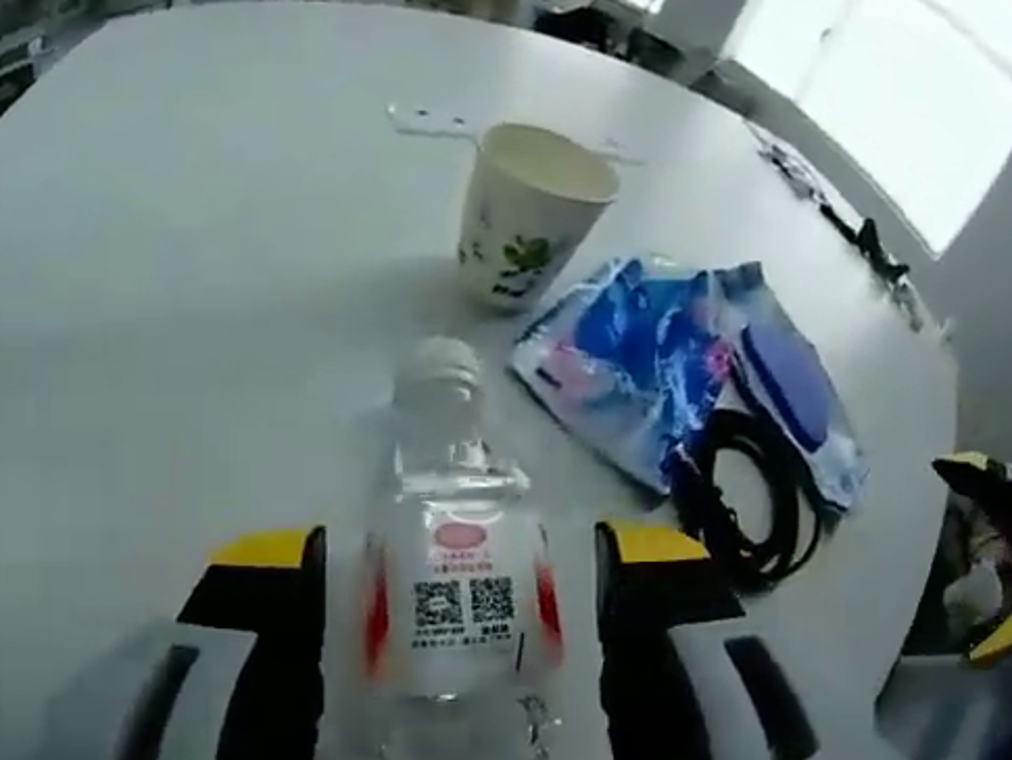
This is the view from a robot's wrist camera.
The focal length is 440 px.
Question: Planning a pinch grasp: is the paper cup at x=539, y=191 narrower than the 0.03 m finger gap?
Answer: no

Question: Estimate the distance between the camera and the paper cup at x=539, y=191.
Answer: 0.168 m

